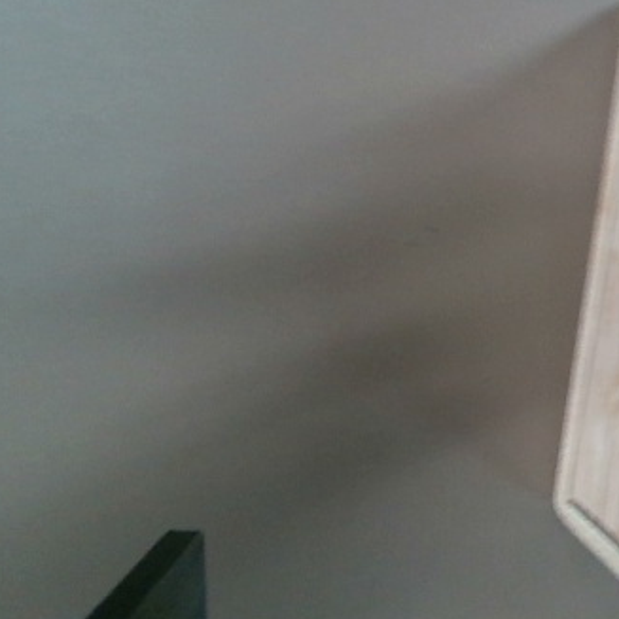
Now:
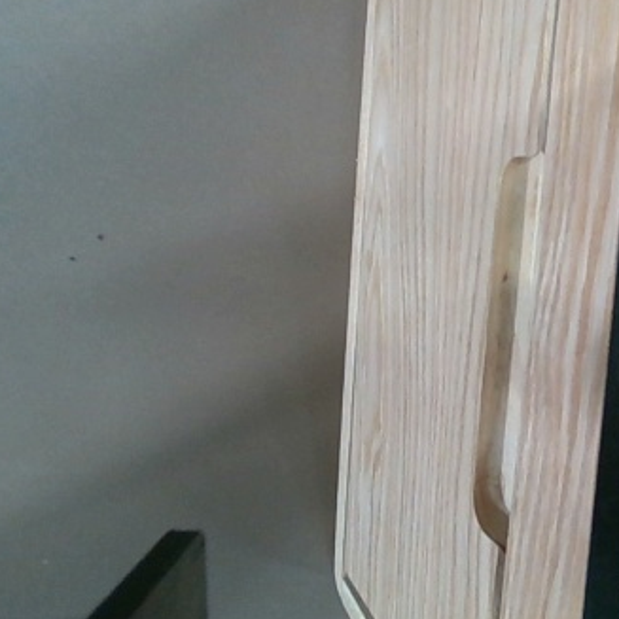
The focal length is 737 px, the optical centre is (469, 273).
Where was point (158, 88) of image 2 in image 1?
[478, 123]
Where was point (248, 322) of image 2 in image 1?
[518, 300]
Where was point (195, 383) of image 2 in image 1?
[479, 343]
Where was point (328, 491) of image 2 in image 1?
[558, 434]
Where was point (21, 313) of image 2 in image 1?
[377, 283]
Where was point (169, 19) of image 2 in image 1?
[491, 74]
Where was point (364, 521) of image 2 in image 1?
[599, 455]
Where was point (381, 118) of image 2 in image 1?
out of view
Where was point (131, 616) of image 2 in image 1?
on the gripper
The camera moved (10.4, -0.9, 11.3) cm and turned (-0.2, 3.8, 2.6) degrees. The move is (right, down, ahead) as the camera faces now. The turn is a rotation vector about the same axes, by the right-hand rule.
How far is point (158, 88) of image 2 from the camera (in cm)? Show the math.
Match in image 1: (478, 123)
Lens distortion: small
Corrected for the turn = (478, 123) rotated by (0.2, -3.8, -2.6) degrees = (422, 121)
Shift in x = 422 − 158 = 264 px
Pixels from centre = 422 − 469 = -47 px
Depth = (focal length × move right − pixels from centre × move ahead) / shift = (737 × 10.4 − (-47) × 11.3) / 264 = (7664.8 − (-531.1)) / 264 = 8195.9 / 264 = 31.0 cm
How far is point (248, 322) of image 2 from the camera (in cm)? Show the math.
Match in image 1: (518, 300)
Lens distortion: small
Corrected for the turn = (518, 300) rotated by (0.2, -3.8, -2.6) degrees = (470, 296)
Shift in x = 470 − 248 = 222 px
Pixels from centre = 470 − 469 = 1 px
Depth = (focal length × move right − pixels from centre × move ahead) / shift = (737 × 10.4 − 1 × 11.3) / 222 = (7664.8 − 11.3) / 222 = 7653.5 / 222 = 34.5 cm
